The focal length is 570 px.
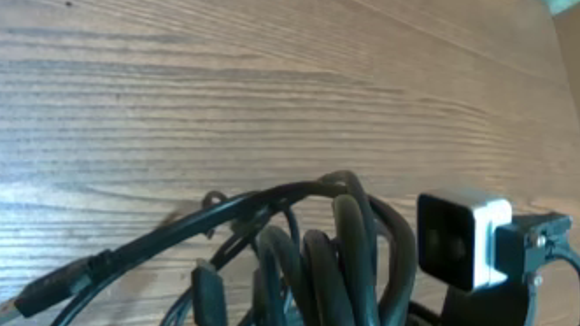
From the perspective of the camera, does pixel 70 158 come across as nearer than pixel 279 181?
Yes

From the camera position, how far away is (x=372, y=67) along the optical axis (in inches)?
23.60

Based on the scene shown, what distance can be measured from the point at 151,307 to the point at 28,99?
0.146 metres

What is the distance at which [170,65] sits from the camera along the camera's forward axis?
0.442 metres

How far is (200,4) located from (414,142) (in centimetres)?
26.4

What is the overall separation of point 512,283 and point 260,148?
0.899 ft

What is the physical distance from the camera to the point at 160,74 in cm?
43.4

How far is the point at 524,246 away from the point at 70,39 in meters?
0.315

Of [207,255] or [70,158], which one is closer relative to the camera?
[70,158]

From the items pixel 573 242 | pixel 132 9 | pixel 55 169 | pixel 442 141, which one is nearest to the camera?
pixel 55 169

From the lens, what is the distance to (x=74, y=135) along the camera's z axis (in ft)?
1.245

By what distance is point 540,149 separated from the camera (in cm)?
81.3

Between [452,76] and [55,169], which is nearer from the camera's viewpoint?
[55,169]

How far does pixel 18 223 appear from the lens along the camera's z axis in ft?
1.125

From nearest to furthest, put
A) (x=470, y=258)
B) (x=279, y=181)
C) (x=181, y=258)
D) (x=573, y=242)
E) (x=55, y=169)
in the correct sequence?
1. (x=470, y=258)
2. (x=55, y=169)
3. (x=181, y=258)
4. (x=279, y=181)
5. (x=573, y=242)

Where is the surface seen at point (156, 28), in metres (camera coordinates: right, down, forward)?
(-0.095, -0.097, 0.445)

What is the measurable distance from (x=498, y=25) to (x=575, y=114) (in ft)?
0.810

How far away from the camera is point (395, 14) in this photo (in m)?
0.656

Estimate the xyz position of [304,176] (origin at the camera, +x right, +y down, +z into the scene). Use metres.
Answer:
(0.014, 0.012, 0.493)

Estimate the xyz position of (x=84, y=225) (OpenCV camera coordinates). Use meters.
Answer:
(-0.122, 0.039, 0.365)

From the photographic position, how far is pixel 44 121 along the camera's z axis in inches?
14.61

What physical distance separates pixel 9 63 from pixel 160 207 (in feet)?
0.399

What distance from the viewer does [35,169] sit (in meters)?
0.359
